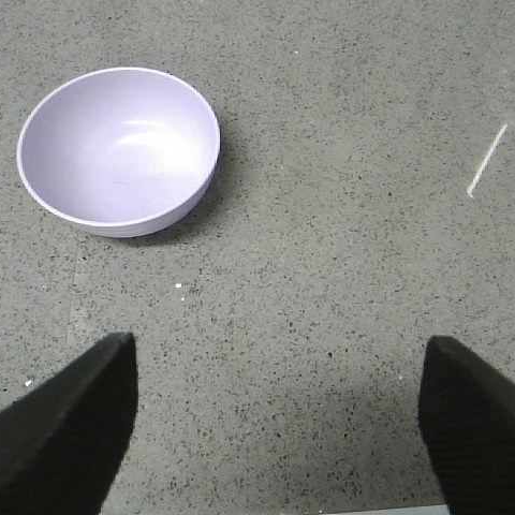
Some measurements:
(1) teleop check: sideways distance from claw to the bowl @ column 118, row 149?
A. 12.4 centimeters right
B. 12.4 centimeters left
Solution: B
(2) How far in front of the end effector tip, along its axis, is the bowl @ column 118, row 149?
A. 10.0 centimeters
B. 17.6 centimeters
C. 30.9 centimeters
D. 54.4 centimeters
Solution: C
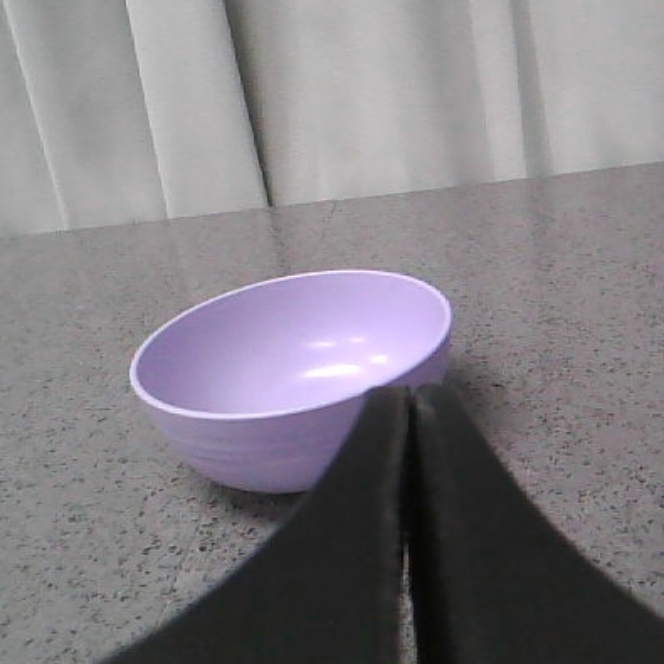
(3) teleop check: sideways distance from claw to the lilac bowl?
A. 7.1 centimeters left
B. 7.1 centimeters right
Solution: A
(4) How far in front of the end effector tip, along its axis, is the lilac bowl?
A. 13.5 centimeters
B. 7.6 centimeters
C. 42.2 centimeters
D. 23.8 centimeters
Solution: D
